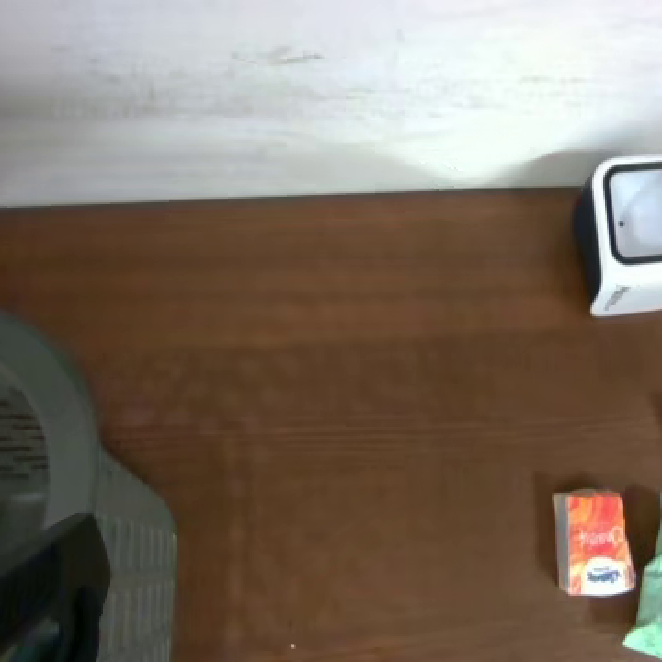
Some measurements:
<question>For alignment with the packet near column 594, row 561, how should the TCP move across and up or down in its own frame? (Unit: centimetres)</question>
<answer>The alignment correction needed for the packet near column 594, row 561 in the gripper frame is 14.8 cm to the right and 29.0 cm down.</answer>
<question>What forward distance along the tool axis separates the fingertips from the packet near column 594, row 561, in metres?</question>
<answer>The forward offset of the packet near column 594, row 561 from the gripper's fingertips along the gripper's pointing direction is 0.264 m.</answer>
